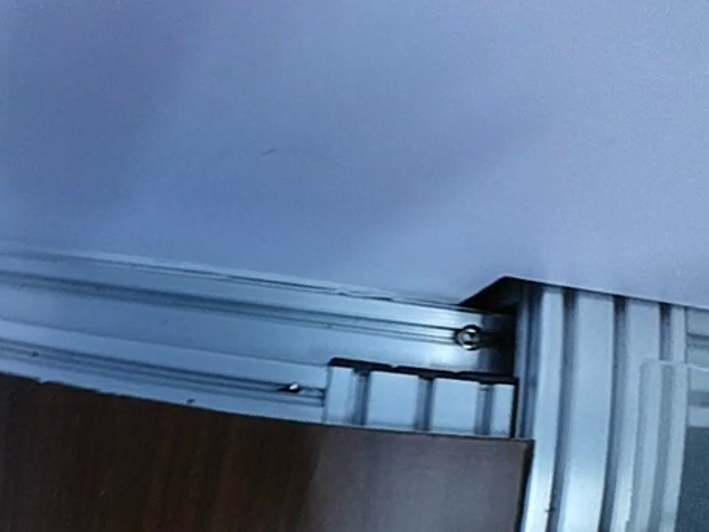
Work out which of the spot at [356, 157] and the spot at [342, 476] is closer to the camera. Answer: spot at [356, 157]
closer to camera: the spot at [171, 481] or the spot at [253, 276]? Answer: spot at [171, 481]
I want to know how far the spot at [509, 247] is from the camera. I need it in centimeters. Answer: 19.4
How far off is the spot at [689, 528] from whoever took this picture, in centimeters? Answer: 20.7
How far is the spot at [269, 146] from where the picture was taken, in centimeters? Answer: 14.1
